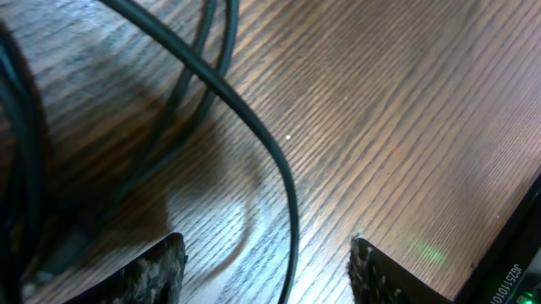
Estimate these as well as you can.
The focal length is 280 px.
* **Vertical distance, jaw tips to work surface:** 1 in
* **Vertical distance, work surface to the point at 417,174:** 0 in
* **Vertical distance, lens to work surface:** 4 in
